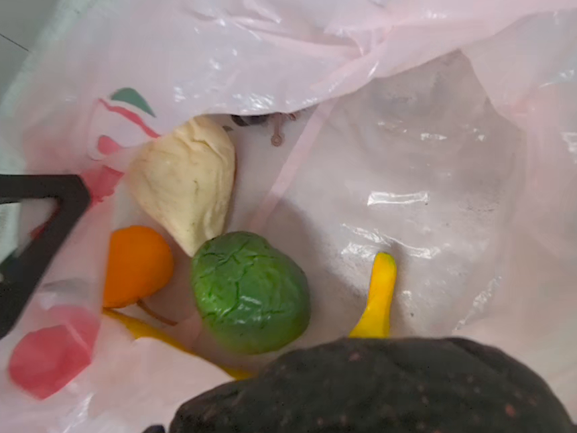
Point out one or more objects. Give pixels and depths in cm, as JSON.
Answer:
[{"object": "banana", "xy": [381, 295], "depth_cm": 24.2}, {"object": "dark fruit", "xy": [371, 409], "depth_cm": 6.7}]

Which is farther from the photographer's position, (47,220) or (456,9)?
(47,220)

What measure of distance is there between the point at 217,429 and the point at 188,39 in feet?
0.495

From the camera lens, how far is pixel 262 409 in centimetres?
7.3

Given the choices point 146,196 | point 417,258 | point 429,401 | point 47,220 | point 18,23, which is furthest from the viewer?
point 18,23

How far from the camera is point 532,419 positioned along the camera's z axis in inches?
2.59

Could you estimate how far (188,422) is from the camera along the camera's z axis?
0.080 meters

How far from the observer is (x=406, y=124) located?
0.274 metres

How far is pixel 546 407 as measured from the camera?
0.068m

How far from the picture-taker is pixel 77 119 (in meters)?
0.225

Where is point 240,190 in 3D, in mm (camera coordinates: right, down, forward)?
(-30, -17, 319)

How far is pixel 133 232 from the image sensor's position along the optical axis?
310 mm

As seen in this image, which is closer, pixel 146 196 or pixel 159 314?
pixel 146 196

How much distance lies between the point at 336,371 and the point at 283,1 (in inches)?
5.24

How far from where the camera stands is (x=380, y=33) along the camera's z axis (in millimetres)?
143

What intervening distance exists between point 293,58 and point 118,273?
185mm

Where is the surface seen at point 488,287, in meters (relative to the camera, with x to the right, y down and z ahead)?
(0.109, 0.037, 0.232)

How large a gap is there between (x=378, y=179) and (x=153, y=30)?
0.482 ft
